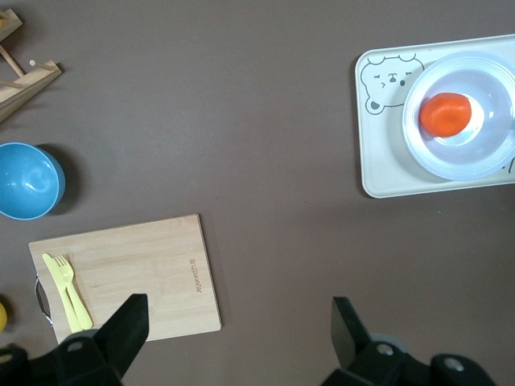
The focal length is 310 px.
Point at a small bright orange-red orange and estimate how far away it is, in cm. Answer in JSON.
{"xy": [446, 114], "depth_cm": 52.8}
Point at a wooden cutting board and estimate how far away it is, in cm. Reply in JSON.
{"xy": [156, 259], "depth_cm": 59.4}
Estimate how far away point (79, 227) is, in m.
0.597
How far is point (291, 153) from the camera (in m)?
0.580
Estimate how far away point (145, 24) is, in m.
0.543
